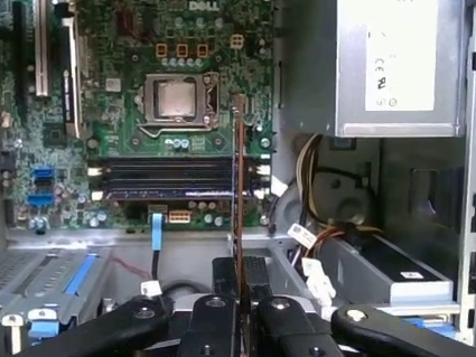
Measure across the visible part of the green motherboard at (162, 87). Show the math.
Actual size ≈ 24.4 cm
Opposite edges: (0, 87), (272, 87)
Apparent size = 272 − 0 = 272 px
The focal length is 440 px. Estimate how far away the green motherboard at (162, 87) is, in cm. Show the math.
Distance = focal length × actual size ÷ apparent size = 440 × 24.4 ÷ 272 = 39.5 cm
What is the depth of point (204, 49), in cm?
39.3
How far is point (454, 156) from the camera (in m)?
0.282
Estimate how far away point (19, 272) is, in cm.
34.9
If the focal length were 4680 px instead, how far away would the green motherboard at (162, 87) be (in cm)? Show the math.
Distance = focal length × actual size ÷ apparent size = 4680 × 24.4 ÷ 272 = 419.8 cm
